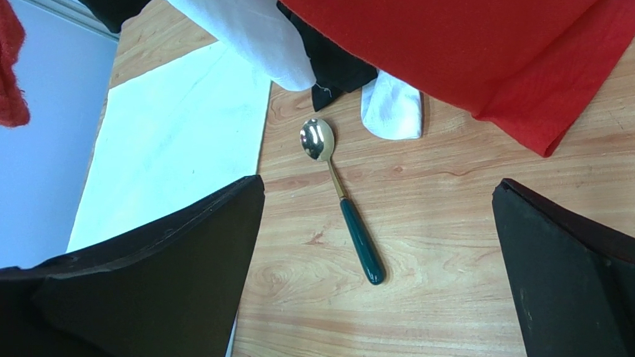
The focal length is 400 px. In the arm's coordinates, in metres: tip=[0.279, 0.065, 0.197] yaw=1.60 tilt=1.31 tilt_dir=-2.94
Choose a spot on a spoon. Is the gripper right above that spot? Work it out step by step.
Spoon: pixel (345, 206)
Where the gripper would land: (518, 240)
Offset right in the picture: about -0.153 m
Offset up in the picture: about 0.042 m
Picture right, in the arm's axes = (cos(yaw), sin(yaw)) = (cos(1.60), sin(1.60)) = (-0.029, 1.000)
Picture up, in the arm's axes = (-sin(yaw), cos(yaw)) = (-1.000, -0.029)
Move = offset right * picture right + offset up * picture up = -0.153 * (-0.029, 1.000) + 0.042 * (-1.000, -0.029) = (-0.038, -0.154) m
New position = tip + move = (0.279, 0.065) + (-0.038, -0.154) = (0.241, -0.089) m
Length of the move = sqrt((-0.038)^2 + (-0.154)^2) = 0.159 m
Lined up (within 0.02 m)? 0.159 >= 0.02, so no
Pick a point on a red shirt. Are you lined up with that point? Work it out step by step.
Red shirt: pixel (452, 0)
Where the gripper would land: (518, 240)
Offset right in the picture: about 0.022 m (measured parallel to the ground, though from here the point appears left of the landing spot)
Offset up in the picture: about 0.101 m
Picture right, in the arm's axes = (cos(yaw), sin(yaw)) = (cos(1.60), sin(1.60)) = (-0.029, 1.000)
Picture up, in the arm's axes = (-sin(yaw), cos(yaw)) = (-1.000, -0.029)
Move = offset right * picture right + offset up * picture up = 0.022 * (-0.029, 1.000) + 0.101 * (-1.000, -0.029) = (-0.102, 0.019) m
New position = tip + move = (0.279, 0.065) + (-0.102, 0.019) = (0.177, 0.084) m
Length of the move = sqrt((-0.102)^2 + 0.019^2) = 0.104 m
Lined up (within 0.02 m)? 0.104 >= 0.02, so no
